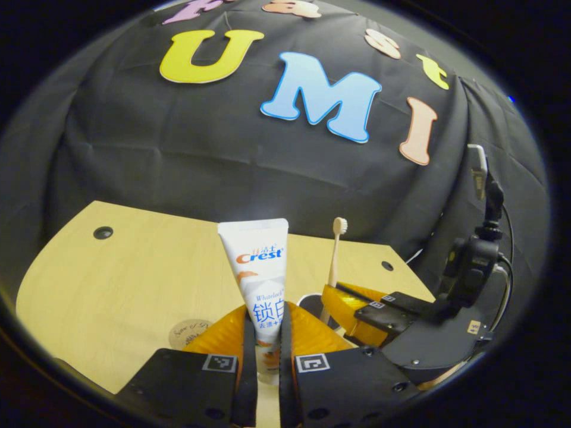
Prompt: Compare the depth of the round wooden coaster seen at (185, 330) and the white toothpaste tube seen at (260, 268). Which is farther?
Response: The round wooden coaster is the farther one.

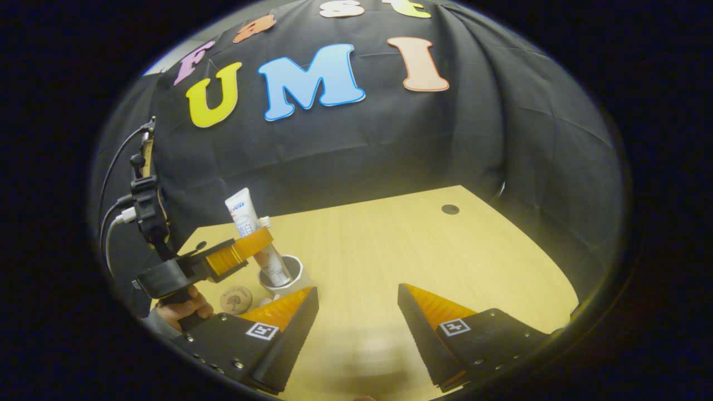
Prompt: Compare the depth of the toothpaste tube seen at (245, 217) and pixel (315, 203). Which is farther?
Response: Pixel (315, 203) is the farther one.

